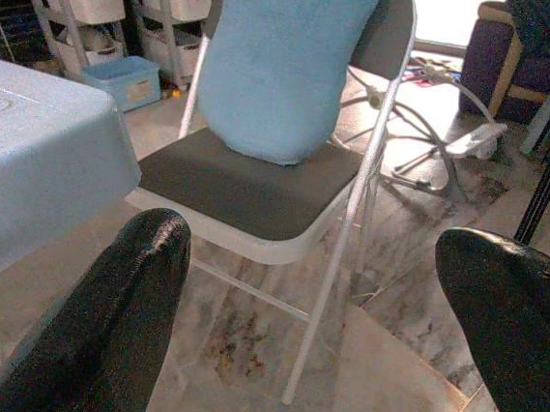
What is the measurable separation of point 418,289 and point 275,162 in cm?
54.4

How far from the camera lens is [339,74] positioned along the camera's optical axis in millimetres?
668

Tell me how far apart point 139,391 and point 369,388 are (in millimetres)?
834

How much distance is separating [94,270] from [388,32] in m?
0.69

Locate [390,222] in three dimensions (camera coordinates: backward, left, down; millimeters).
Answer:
(-1215, -362, 54)

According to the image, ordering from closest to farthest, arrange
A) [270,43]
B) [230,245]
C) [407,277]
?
[230,245]
[270,43]
[407,277]

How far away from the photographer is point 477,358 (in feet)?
0.27

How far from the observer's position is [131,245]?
7.9 cm

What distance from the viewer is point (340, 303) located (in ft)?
3.17

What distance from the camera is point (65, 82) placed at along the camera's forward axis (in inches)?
7.68

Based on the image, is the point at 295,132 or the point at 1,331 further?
the point at 1,331

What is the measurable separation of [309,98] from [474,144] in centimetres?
80.6

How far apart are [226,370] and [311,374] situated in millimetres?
180

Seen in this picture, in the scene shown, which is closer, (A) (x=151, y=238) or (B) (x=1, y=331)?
(A) (x=151, y=238)

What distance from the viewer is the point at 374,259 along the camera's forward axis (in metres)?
1.09

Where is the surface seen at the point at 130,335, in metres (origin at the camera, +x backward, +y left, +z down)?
(-0.069, 0.025, 0.023)

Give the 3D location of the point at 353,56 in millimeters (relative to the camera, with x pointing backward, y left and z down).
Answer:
(-698, -139, -265)

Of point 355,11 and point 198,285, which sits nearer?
point 355,11

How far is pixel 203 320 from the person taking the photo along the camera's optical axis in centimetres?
91.6

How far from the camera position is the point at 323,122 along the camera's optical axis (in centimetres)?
69.4

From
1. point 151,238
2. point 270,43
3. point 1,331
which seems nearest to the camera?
point 151,238

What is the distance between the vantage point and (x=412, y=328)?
912mm

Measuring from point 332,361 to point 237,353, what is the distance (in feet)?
0.69
